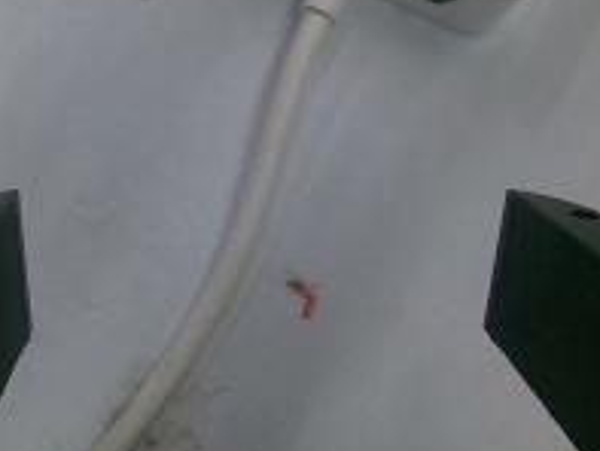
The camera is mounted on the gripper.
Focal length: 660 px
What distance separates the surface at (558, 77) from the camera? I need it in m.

0.187

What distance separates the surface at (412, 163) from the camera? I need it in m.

0.183

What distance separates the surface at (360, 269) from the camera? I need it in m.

0.180

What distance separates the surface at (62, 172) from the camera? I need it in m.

0.175

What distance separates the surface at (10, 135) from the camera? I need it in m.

0.174

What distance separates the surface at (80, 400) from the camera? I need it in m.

0.172

